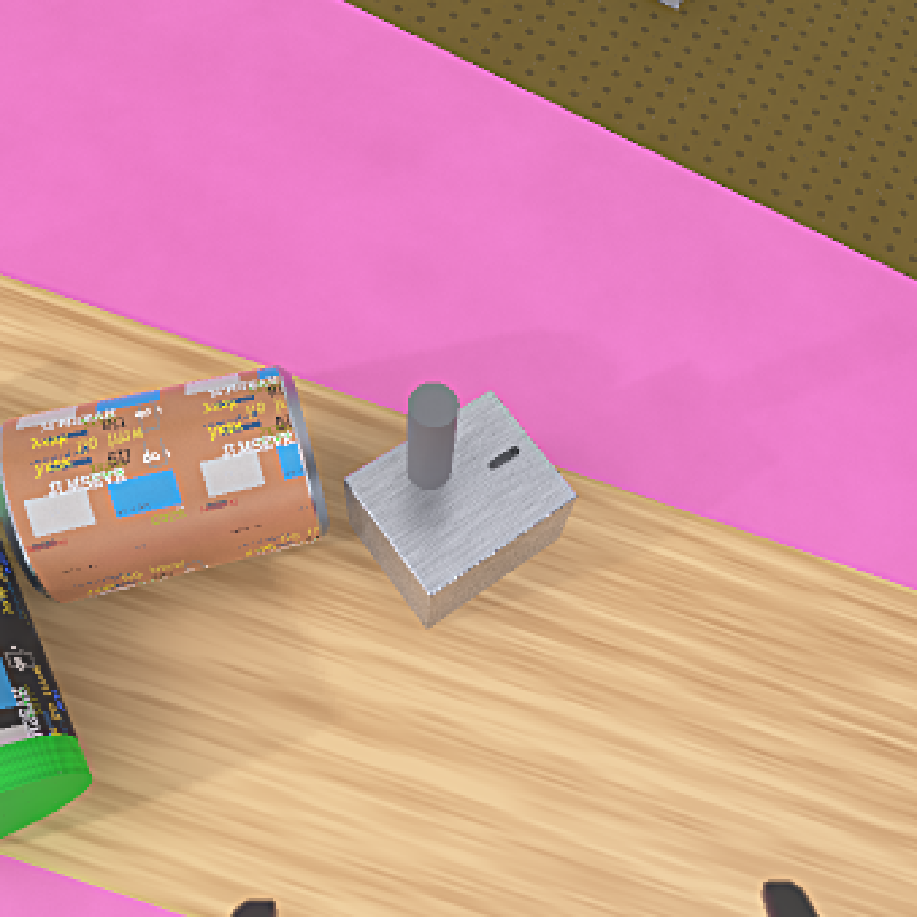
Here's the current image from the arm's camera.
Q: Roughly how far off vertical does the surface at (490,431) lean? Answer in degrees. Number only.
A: 90
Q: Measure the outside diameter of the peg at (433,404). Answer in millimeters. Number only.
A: 18
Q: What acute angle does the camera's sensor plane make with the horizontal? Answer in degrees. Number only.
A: 25
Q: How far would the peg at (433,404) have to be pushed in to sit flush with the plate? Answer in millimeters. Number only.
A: 55
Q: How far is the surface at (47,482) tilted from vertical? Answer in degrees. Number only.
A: 79
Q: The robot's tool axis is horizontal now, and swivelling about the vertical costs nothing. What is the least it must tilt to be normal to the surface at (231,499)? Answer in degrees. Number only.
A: 46
